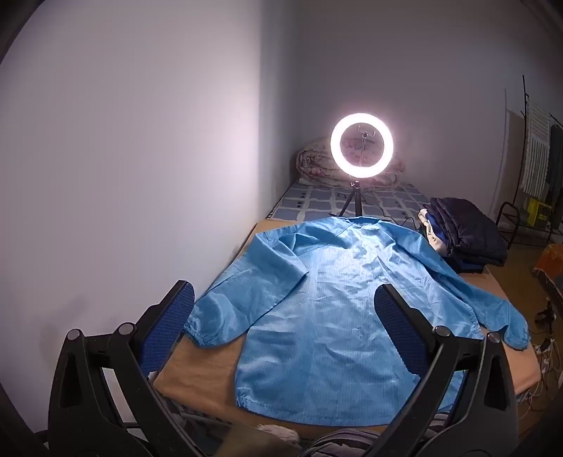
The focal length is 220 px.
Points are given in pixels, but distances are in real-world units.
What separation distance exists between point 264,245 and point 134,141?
1.476 ft

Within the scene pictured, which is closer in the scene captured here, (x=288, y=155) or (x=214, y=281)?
(x=214, y=281)

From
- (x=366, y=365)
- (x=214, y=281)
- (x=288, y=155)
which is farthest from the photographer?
(x=288, y=155)

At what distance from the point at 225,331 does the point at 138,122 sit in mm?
406

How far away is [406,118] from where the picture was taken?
4.800 ft

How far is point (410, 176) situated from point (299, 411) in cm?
195.3

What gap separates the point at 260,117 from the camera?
29.73 inches

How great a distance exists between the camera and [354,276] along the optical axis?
558mm

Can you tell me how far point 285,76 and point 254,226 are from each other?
85.6cm

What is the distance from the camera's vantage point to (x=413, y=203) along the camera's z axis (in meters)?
1.125

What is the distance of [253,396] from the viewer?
276 mm

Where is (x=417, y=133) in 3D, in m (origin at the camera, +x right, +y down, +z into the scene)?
(1.198, -0.802, 1.489)

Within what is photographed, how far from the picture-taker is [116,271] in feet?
0.826

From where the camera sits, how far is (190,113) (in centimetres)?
37.5

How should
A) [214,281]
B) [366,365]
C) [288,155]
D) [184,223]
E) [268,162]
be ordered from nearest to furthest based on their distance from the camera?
[366,365]
[184,223]
[214,281]
[268,162]
[288,155]

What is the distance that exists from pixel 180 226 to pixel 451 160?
2188 millimetres

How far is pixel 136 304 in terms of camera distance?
289mm

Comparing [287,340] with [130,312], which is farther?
[287,340]

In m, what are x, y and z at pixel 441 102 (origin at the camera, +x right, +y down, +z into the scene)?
(1.434, -1.091, 1.300)

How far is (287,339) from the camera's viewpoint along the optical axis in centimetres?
38.6

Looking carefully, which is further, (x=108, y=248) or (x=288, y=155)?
(x=288, y=155)

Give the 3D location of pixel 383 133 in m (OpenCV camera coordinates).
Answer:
(0.398, -0.351, 0.712)

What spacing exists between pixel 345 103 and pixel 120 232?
1792 millimetres
